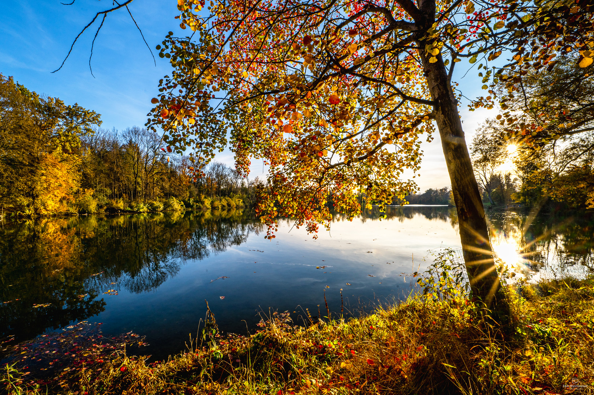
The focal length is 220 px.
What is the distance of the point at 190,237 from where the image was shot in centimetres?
1783

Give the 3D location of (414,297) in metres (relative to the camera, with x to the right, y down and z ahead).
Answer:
(2.82, 2.41, 5.23)

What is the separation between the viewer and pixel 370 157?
4.25m

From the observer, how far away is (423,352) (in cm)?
262

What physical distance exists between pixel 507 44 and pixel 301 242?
15.2 metres

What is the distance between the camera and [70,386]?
11.1 feet

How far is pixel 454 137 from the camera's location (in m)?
3.15

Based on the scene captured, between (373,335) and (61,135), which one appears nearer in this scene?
(373,335)

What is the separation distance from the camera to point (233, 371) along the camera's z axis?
3350 millimetres

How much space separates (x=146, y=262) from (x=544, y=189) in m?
21.3

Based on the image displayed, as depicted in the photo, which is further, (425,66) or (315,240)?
(315,240)

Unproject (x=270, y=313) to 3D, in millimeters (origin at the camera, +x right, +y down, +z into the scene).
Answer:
(-763, 3329, 6230)

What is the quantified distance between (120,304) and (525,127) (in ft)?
36.4

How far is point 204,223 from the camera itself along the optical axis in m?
25.7

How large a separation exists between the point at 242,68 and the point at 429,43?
3.51m

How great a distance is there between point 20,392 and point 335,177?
610cm

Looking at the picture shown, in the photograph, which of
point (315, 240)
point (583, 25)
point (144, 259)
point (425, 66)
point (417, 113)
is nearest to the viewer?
point (583, 25)

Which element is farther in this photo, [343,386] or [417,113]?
[417,113]

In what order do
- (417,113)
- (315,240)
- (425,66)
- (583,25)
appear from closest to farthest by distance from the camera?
(583,25), (425,66), (417,113), (315,240)

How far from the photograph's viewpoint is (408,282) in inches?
328

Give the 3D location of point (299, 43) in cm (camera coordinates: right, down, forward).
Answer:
(4, -271, 383)

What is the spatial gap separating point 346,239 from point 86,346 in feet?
51.3

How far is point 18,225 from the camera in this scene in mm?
20391
